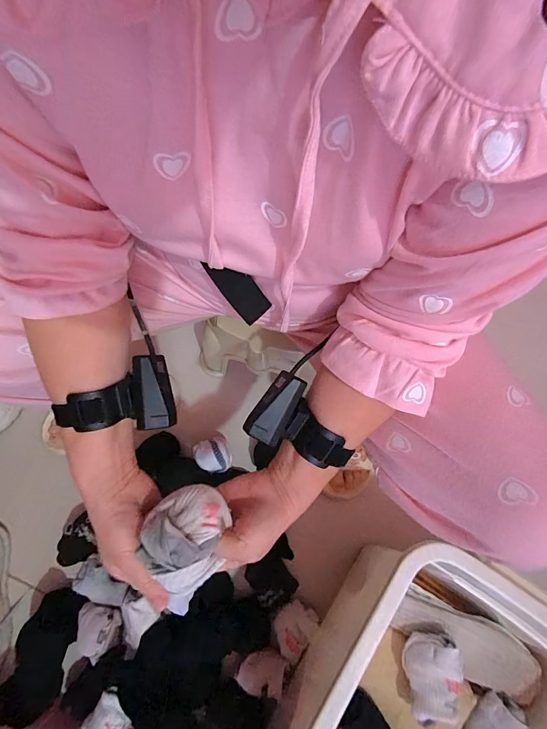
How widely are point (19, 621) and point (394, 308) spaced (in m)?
0.765

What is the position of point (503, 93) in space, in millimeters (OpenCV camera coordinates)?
(78, -92, 119)

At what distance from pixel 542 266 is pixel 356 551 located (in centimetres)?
56.9

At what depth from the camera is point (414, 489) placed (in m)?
0.314

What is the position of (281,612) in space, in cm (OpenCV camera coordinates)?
(1.4, 40.6, 58.8)

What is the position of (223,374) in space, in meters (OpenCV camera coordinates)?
(-0.101, 0.020, 0.723)

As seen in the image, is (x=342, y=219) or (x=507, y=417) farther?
(x=507, y=417)

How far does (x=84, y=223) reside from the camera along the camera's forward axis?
257mm

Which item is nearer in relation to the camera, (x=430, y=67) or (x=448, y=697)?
(x=430, y=67)

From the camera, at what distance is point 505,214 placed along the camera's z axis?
0.561 ft

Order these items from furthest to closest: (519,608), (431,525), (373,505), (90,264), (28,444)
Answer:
(28,444) > (373,505) > (519,608) > (431,525) > (90,264)

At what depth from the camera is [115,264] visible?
0.295 m

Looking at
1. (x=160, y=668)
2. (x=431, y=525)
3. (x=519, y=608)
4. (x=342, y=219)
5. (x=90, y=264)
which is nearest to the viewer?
(x=342, y=219)

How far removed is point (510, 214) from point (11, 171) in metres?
0.267

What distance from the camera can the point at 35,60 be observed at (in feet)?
0.506

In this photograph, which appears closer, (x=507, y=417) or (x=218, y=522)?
(x=507, y=417)

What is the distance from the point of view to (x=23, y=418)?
72.0cm

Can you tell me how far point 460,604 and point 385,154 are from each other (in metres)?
0.659

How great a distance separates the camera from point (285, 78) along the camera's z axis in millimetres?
161

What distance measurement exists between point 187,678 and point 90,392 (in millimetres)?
491

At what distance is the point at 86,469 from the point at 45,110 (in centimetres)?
27.1

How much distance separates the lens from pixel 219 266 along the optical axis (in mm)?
287

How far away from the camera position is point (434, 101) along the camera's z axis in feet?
0.425
